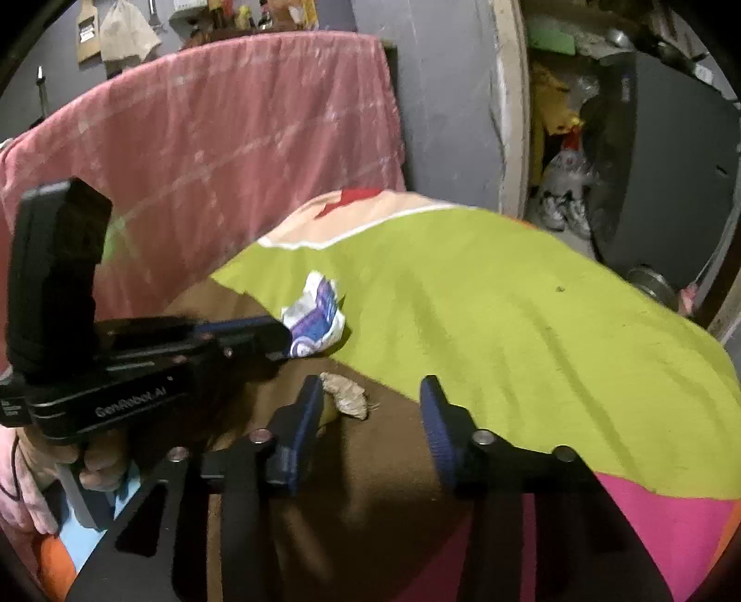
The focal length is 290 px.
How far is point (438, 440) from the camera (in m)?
0.083
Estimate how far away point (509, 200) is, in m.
0.520
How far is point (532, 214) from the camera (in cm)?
113.3
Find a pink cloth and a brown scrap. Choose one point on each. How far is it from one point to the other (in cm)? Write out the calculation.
Pink cloth: pixel (222, 153), depth: about 23.7 cm
Brown scrap: pixel (348, 394), depth: about 13.0 cm
Gap in the image plane: about 24.6 cm
Depth gap = 23.7 - 13.0 = 10.7 cm
Total distance = sqrt(gap in the image plane^2 + depth gap^2) = sqrt(24.6^2 + 10.7^2) = 26.8 cm
